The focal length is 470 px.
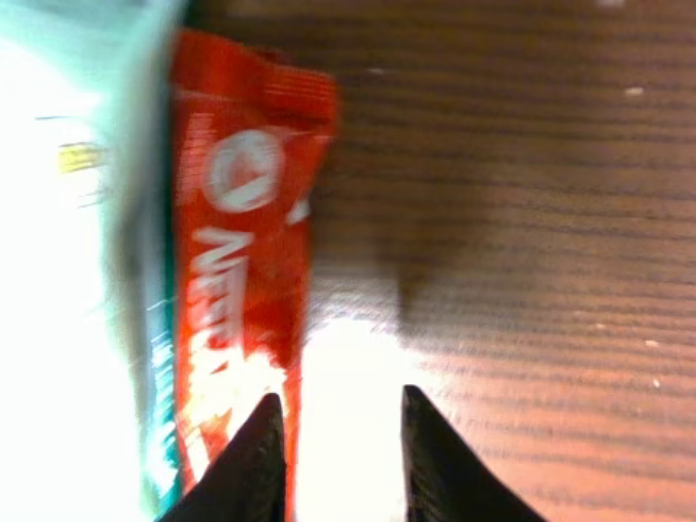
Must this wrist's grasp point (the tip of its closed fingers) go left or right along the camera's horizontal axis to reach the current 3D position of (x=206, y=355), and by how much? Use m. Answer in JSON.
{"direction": "left", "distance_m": 0.024}

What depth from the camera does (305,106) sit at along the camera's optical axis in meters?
0.083

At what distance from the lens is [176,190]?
0.080 m

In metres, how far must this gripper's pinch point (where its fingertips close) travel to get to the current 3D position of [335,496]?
0.045

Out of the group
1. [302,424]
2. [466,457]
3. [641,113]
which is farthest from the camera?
[302,424]

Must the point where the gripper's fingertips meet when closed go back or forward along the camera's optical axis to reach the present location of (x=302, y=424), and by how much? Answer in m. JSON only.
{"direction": "forward", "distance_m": 0.025}

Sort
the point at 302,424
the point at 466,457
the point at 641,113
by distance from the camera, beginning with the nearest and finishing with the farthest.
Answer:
the point at 466,457 < the point at 641,113 < the point at 302,424

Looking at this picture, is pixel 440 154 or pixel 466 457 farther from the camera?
pixel 440 154

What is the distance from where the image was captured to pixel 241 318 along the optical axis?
0.305 feet

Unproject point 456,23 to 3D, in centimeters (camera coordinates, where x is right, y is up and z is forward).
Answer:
(2.0, 4.5, 8.8)

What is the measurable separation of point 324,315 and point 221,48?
6.0 cm

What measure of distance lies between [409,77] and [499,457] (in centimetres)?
9.7

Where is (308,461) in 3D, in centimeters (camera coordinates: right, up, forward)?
(-1.1, -5.3, 12.4)

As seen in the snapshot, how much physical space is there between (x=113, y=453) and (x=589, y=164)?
0.110m

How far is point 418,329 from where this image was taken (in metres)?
0.111

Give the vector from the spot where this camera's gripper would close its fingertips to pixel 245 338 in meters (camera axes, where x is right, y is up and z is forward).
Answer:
(-0.017, 0.019, 0.000)

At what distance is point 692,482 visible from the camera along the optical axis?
126 millimetres

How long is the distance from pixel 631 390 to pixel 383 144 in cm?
8.5

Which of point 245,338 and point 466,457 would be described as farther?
point 245,338

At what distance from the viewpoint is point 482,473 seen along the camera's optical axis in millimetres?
63

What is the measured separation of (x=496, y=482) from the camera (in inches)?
2.42

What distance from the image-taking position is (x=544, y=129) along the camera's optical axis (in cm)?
9.5

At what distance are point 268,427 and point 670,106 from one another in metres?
0.097

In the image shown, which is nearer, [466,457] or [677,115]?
[466,457]

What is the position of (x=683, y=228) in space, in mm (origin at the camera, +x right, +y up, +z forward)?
(72, 7, 102)

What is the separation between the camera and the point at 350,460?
124 millimetres

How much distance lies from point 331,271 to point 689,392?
9.2 centimetres
